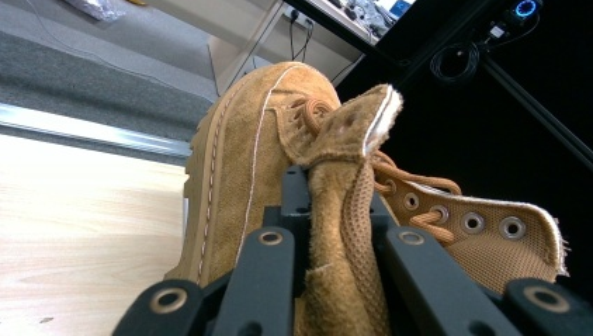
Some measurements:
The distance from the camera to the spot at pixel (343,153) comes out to 88 mm.
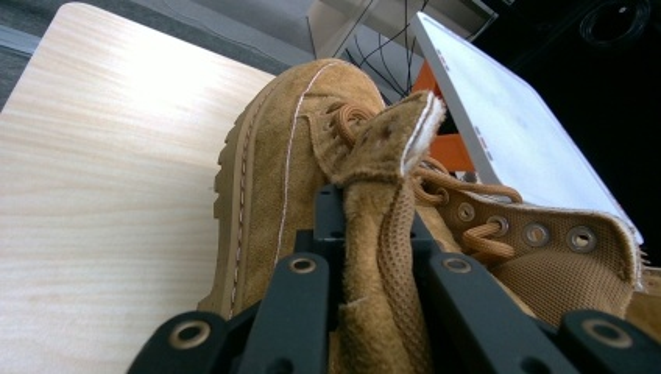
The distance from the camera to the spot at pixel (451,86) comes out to 301 mm.
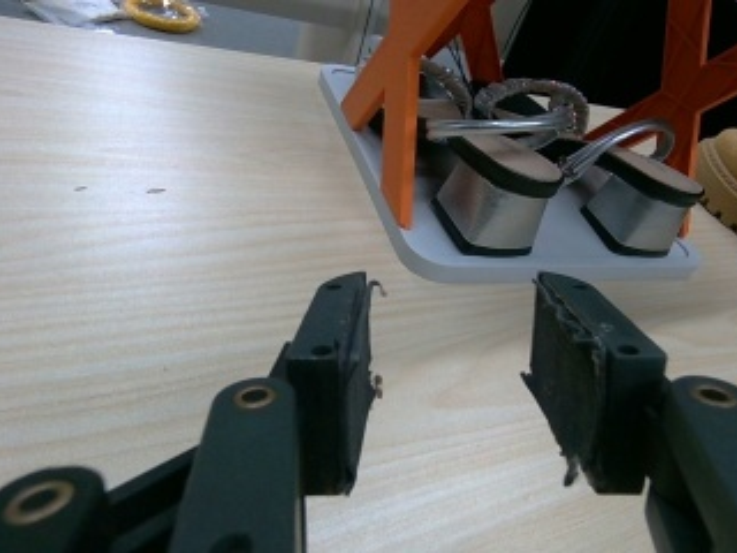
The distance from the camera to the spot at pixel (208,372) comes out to 196 mm.
